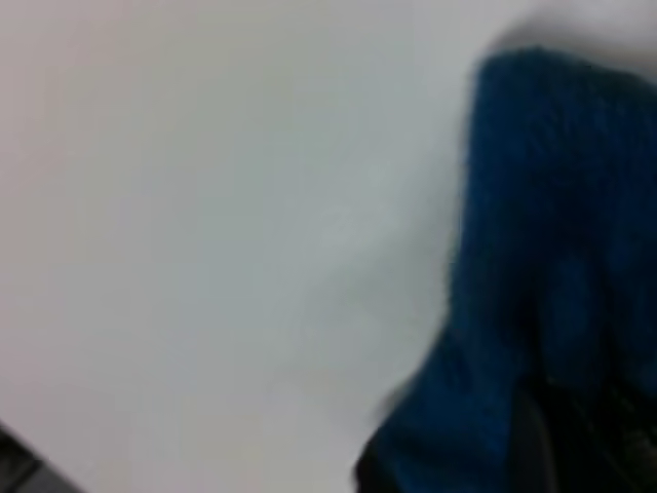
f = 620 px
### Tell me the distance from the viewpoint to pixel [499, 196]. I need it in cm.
13.4 cm

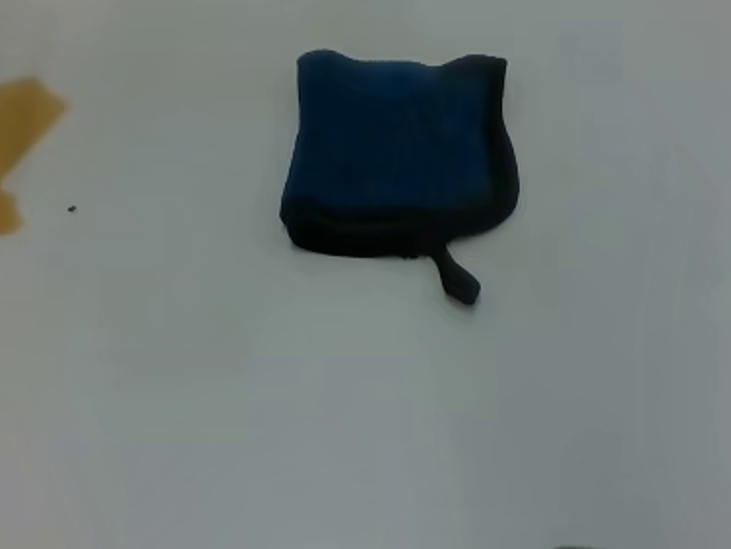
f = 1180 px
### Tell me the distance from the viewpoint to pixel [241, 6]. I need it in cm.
67.5 cm

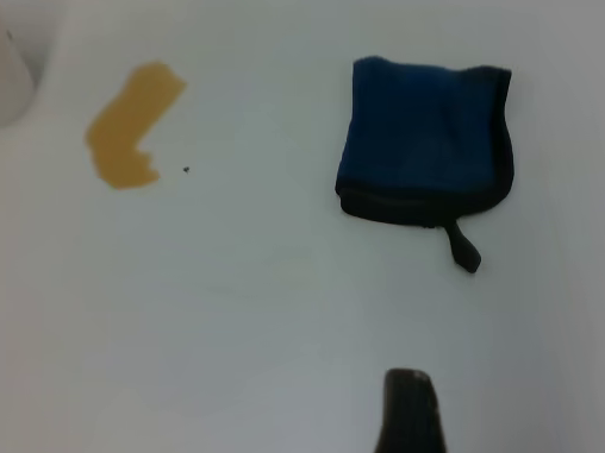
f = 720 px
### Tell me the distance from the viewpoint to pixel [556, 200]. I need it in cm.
47.8 cm

